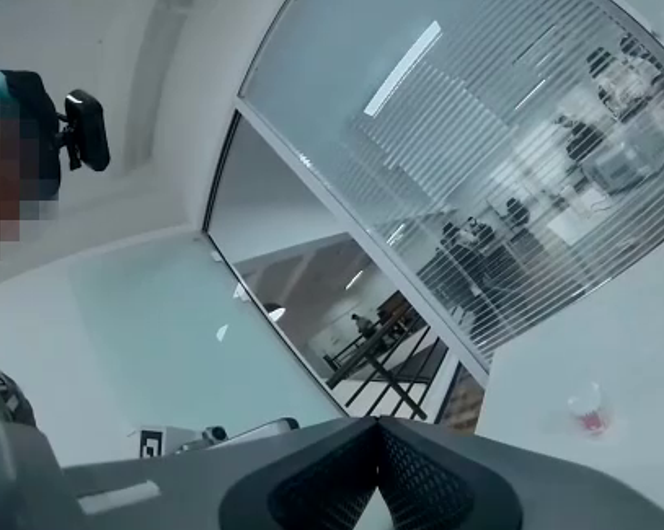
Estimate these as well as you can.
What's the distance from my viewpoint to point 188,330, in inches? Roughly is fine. 49 in
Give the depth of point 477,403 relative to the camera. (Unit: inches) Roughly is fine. 61 in
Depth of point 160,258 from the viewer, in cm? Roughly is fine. 144 cm
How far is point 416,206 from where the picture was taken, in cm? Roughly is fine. 76 cm
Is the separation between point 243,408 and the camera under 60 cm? no
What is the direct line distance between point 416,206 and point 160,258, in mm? 1497 mm
